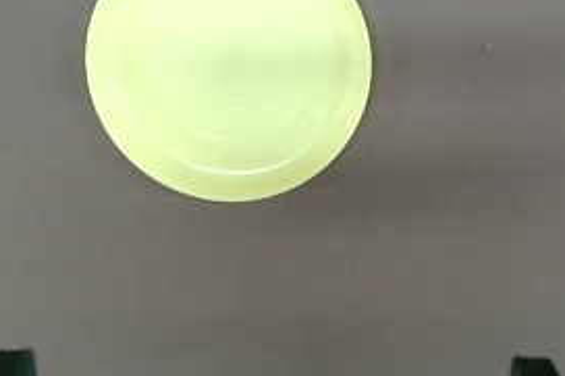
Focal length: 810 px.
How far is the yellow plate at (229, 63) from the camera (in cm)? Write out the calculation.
Real size ≈ 18.9 cm
Opposite edges: (86, 62), (372, 62)
Apparent size = 372 − 86 = 286 px
Distance from the camera = focal length × real size / apparent size = 810 × 18.9 / 286 = 53.5 cm
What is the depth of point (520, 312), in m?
0.575
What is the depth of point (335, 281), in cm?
57.2
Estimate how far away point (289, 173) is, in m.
0.544
